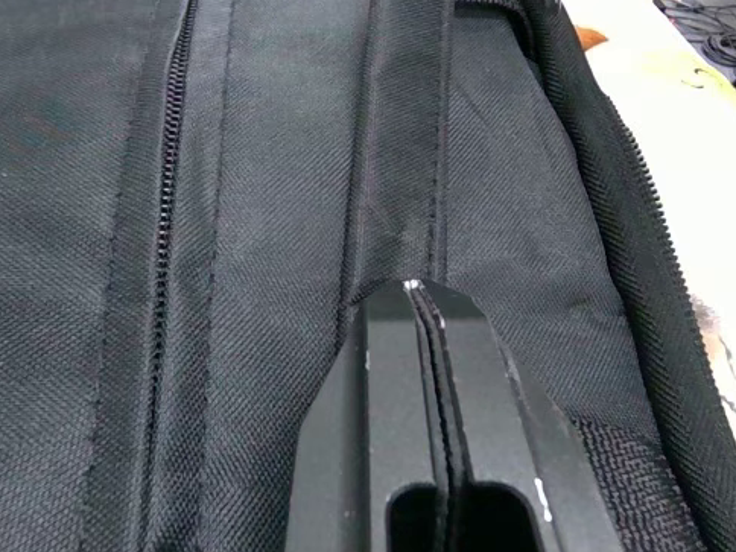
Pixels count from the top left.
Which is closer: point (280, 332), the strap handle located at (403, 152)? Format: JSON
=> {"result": "point (280, 332)"}
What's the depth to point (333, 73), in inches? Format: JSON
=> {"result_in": 5.2}
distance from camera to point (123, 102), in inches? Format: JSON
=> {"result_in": 4.8}
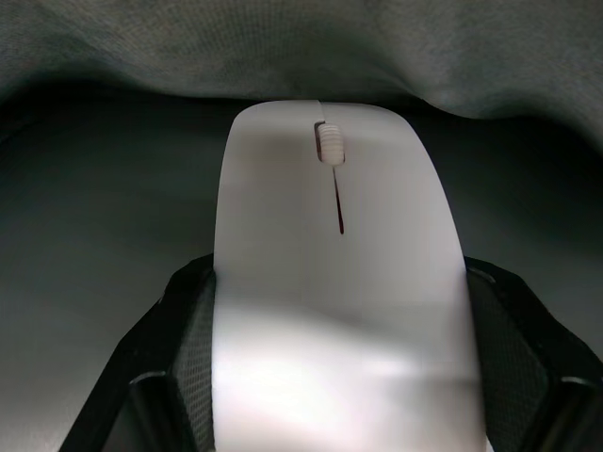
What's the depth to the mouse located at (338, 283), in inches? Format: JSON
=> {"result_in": 3.1}
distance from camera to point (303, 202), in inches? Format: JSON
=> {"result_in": 3.5}
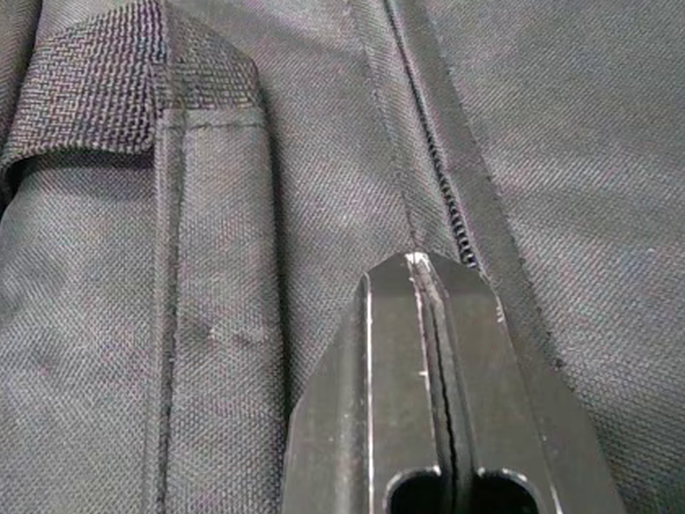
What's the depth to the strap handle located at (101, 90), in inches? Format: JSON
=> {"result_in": 4.8}
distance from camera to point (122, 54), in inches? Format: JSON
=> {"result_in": 5.0}
